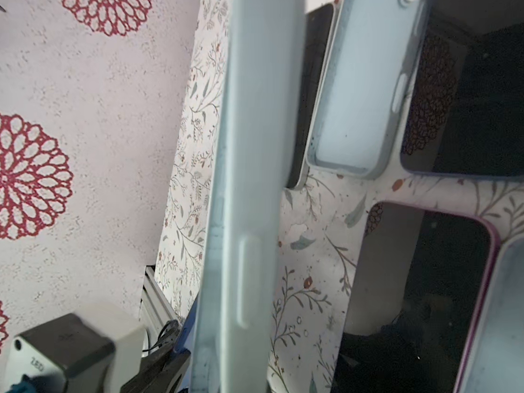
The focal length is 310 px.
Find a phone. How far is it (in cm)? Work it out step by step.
Pixel: (425, 256)
Edges: (342, 339), (459, 367)
Apparent span = sqrt((459 - 342)**2 + (367 - 339)**2) = 120 px
Physical span ~ 6.8 cm
Distance from the camera = focal length * physical span / apparent span = 310 * 6.8 / 120 = 17.6 cm
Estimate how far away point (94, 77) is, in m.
0.593
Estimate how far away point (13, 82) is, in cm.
53.7
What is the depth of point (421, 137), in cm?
18.2
